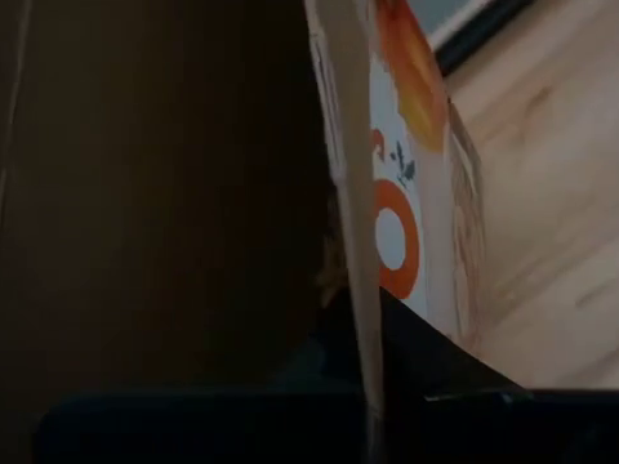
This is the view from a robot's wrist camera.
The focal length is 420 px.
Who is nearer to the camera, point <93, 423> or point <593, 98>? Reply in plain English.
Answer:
point <93, 423>
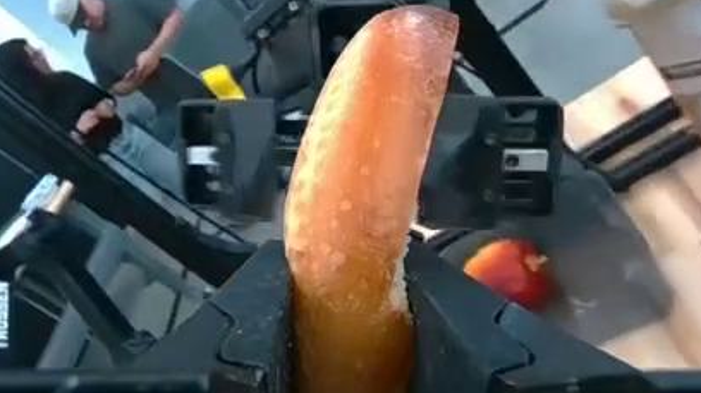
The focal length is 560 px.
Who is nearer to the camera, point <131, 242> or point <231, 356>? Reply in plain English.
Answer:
point <231, 356>
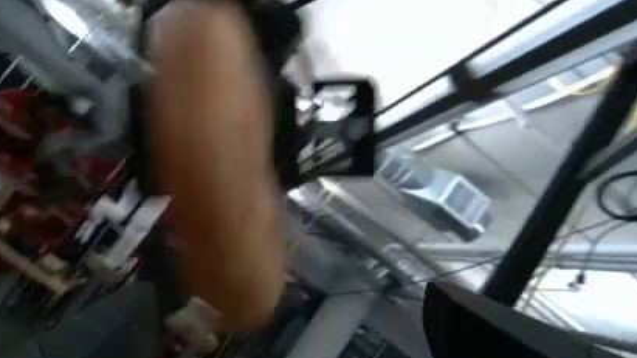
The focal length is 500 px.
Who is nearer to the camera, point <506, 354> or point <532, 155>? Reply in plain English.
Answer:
point <506, 354>
